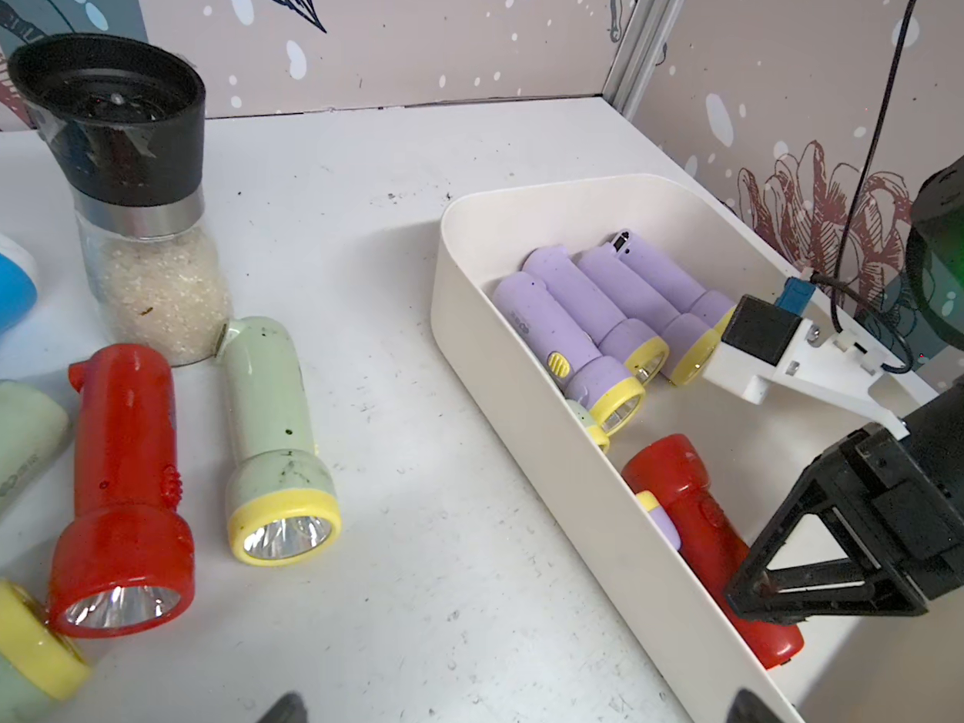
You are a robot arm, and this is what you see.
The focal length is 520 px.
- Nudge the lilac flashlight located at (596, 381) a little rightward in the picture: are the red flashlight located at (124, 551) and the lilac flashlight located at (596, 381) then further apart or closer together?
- Further apart
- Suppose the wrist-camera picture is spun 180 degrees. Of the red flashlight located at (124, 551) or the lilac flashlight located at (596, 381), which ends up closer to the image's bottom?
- The lilac flashlight
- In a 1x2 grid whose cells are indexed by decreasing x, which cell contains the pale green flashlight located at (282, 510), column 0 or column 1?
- Column 1
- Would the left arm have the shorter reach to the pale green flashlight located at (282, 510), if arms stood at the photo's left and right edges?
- Yes
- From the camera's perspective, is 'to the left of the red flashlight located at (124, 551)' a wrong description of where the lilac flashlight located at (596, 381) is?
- Yes
